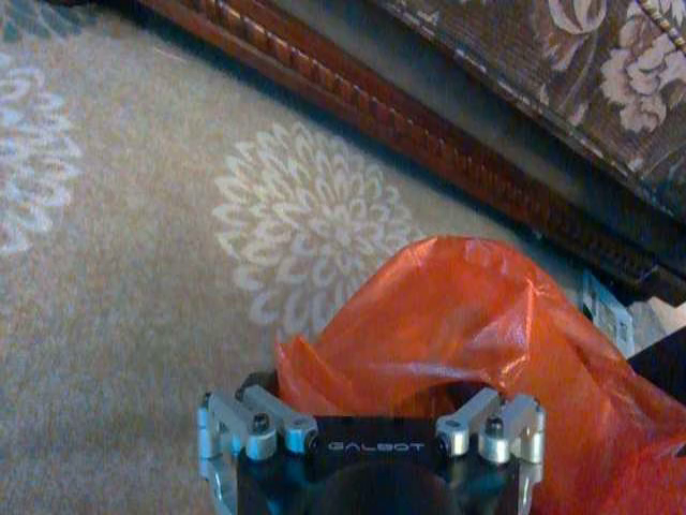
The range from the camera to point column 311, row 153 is 692 mm.
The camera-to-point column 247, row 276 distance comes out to 495 mm.
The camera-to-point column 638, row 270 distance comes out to 1032 mm.
